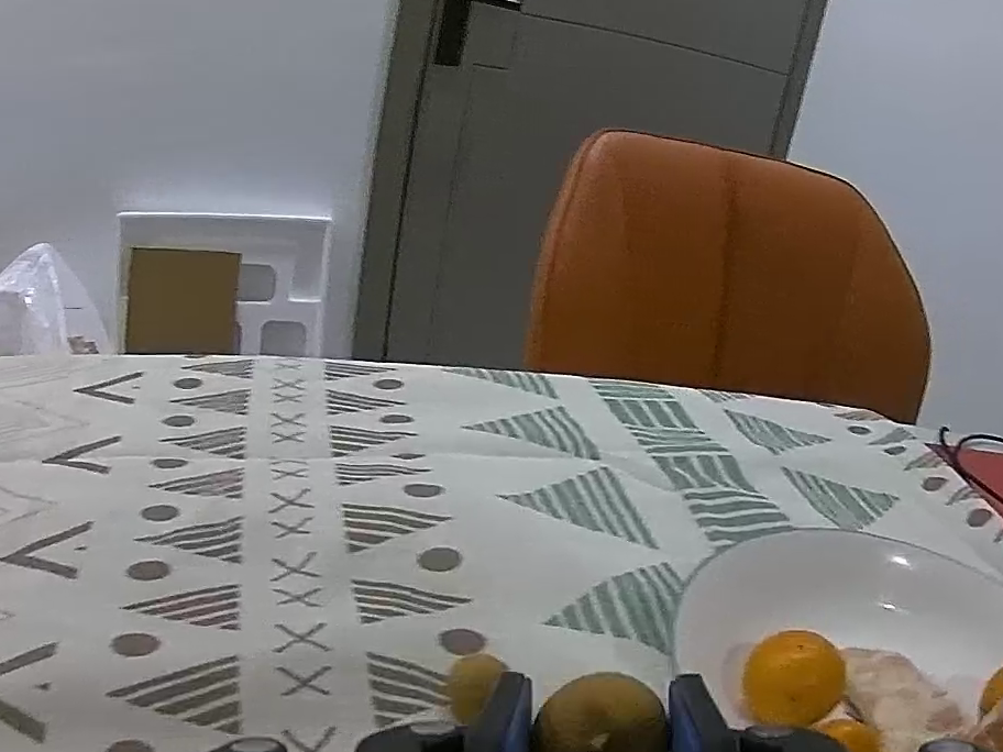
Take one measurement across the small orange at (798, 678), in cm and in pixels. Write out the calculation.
Physical span ≈ 3.8 cm
Opposite edges: (742, 678), (845, 678)
Span in the image = 845 − 742 = 103 px
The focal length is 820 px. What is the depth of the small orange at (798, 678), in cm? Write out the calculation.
Depth = focal length × physical span / span in the image = 820 × 3.8 / 103 = 30.3 cm
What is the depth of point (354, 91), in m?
1.44
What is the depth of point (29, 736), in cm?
21.5
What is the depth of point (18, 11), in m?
1.11
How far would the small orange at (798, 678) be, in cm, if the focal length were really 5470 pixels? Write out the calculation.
Depth = focal length × physical span / span in the image = 5470 × 3.8 / 103 = 201.8 cm
